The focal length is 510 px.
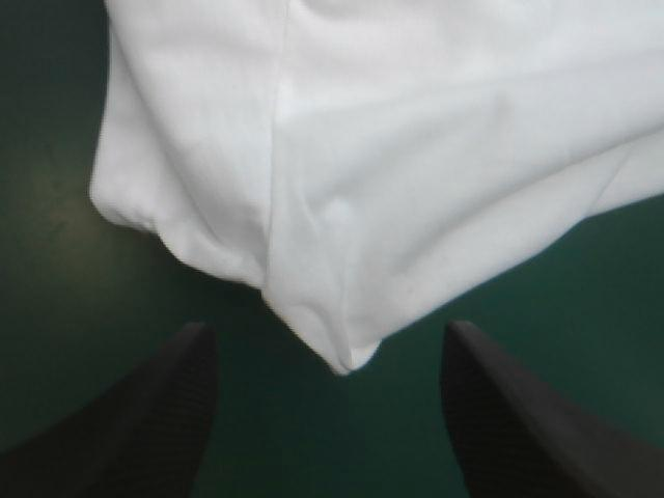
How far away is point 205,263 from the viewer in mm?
179

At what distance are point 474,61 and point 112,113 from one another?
12.8 centimetres

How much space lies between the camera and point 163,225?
0.181 m

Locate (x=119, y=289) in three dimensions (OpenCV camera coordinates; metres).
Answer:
(-0.081, 0.026, 0.202)

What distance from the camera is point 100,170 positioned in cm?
18.1

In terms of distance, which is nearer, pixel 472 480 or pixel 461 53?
pixel 472 480

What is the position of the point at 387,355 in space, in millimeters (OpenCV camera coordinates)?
(26, 56, 220)

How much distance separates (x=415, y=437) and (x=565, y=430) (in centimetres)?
17.1

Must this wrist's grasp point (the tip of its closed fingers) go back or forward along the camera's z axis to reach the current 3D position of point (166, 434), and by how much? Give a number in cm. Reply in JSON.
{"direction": "back", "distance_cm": 3.2}

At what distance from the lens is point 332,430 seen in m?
0.225

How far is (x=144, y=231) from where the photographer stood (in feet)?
0.643

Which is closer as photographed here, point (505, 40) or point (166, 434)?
point (166, 434)

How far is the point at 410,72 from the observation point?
18.1cm

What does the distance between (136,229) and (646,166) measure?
19.9cm

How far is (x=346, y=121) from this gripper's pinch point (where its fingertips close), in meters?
0.087

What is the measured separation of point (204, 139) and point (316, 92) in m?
0.042

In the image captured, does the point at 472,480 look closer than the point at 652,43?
Yes

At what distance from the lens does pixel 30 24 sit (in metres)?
0.173

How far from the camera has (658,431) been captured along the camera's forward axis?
0.780 feet

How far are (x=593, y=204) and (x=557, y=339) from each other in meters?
0.061

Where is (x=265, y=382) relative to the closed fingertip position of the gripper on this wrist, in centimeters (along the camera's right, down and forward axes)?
(-2.8, 3.6, 9.8)

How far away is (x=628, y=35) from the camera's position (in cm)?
19.0

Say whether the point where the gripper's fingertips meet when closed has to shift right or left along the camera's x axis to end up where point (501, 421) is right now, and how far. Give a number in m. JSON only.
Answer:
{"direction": "right", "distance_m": 0.027}

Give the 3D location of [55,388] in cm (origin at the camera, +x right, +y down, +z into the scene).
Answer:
(-11.0, 6.7, 21.0)

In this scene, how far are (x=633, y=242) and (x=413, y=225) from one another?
0.101 metres
